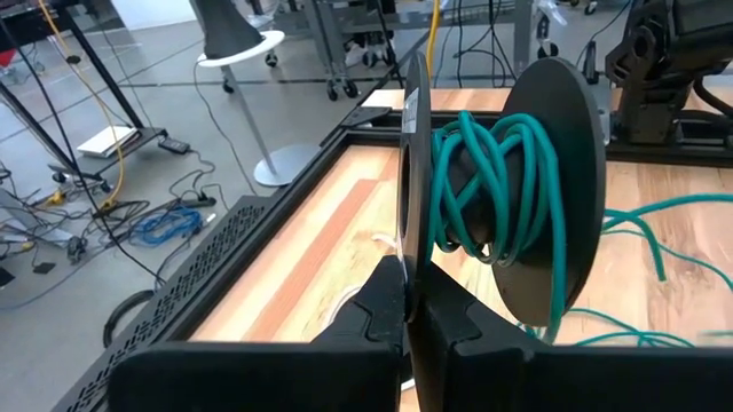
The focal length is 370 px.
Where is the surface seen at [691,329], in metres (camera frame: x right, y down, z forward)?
(0.225, 0.084, 0.257)

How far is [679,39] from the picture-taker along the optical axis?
0.30 m

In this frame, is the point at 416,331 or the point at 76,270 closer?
the point at 416,331

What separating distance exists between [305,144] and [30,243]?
5.046 feet

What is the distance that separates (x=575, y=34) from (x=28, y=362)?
3.31 metres

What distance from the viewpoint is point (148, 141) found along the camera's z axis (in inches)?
93.47

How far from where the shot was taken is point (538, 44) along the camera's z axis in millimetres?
2188

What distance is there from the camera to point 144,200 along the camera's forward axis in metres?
2.02

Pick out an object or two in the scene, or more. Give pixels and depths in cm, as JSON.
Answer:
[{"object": "black spool", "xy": [582, 206], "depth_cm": 8.9}]

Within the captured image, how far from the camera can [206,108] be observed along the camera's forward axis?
114.33 inches

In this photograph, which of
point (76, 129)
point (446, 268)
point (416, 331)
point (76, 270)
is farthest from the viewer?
point (76, 129)

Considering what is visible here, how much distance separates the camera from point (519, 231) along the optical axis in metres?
0.10

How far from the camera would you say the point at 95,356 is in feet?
4.27

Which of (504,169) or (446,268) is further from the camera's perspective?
(446,268)

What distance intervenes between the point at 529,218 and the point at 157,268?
178.4 cm

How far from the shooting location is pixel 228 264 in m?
0.39

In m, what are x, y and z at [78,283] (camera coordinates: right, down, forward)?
(-1.293, 0.328, 1.630)

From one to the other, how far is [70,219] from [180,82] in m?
1.96
